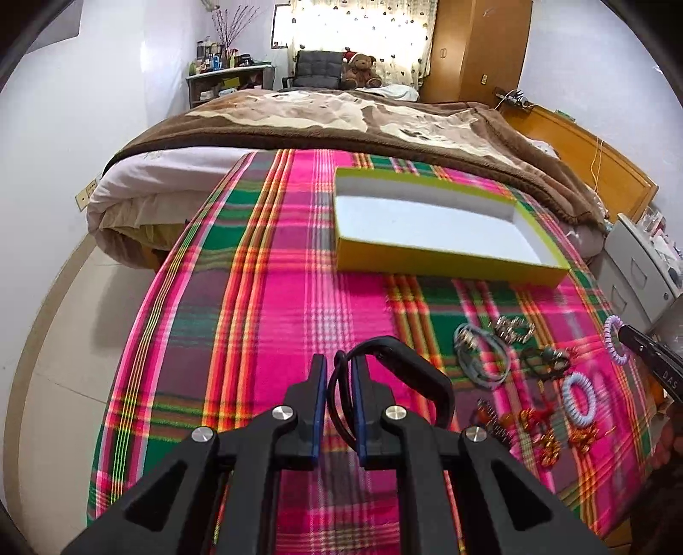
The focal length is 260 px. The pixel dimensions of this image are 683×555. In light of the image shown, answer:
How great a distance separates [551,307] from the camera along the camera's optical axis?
0.717 ft

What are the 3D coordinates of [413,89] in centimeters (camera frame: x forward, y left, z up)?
(178.9, -69.1, 186.4)

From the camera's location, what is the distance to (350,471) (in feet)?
0.392

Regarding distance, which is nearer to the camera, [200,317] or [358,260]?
[200,317]

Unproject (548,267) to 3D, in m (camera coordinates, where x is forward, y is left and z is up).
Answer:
(0.211, -0.223, 0.028)

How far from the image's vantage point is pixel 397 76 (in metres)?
1.820

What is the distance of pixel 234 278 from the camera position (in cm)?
19.9

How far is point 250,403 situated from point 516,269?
25.5 cm

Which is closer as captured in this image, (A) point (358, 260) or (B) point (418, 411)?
(B) point (418, 411)

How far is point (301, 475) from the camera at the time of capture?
0.378 ft

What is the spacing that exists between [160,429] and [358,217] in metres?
0.260

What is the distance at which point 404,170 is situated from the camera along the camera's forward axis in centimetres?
37.9

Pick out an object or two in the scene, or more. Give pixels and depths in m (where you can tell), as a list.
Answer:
- empty yellow-green box (448, 261): 0.207 m
- blue spiral tie (579, 399)
- brown blanket (342, 115)
- black bracelet (423, 376)
- plaid cloth (278, 320): 0.179 m

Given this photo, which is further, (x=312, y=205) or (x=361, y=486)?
(x=312, y=205)

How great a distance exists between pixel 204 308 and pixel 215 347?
3.6 centimetres

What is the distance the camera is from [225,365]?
152 mm

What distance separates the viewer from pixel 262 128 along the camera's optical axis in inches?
19.57

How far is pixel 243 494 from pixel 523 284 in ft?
0.986
